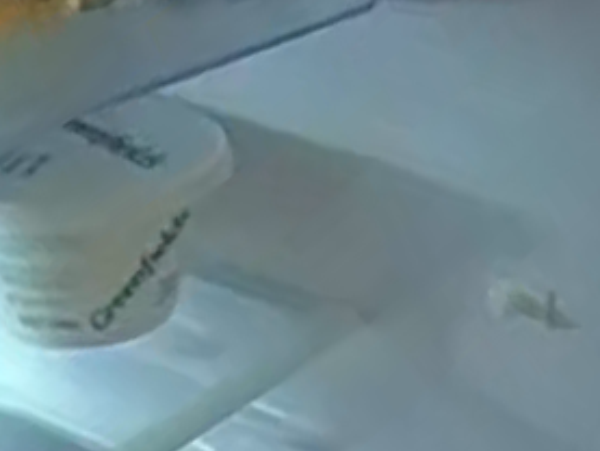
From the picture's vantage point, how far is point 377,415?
0.57 metres

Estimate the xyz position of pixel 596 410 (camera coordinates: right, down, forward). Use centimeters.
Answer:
(10.4, 6.5, 50.5)

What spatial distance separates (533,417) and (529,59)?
131mm

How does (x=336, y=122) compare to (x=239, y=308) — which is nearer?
(x=336, y=122)

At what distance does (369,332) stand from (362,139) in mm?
76

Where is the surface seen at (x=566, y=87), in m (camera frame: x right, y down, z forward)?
(0.086, -0.045, 0.472)

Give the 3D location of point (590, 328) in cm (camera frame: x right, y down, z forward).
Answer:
(9.9, 3.5, 49.5)

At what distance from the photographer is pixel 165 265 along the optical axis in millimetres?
532

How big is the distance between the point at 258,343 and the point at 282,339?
1.2 cm

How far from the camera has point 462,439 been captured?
21.54 inches

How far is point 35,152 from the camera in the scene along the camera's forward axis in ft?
1.77

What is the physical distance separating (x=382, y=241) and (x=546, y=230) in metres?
0.07

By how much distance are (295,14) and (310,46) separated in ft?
0.04

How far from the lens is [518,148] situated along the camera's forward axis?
49.1 cm

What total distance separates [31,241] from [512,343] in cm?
17.0

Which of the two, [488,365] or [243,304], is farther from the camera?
[243,304]

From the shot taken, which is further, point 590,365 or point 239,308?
point 239,308

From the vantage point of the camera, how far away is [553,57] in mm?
472

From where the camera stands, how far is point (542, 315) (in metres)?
0.50

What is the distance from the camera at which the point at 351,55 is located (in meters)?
0.52

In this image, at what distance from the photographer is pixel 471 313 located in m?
0.52
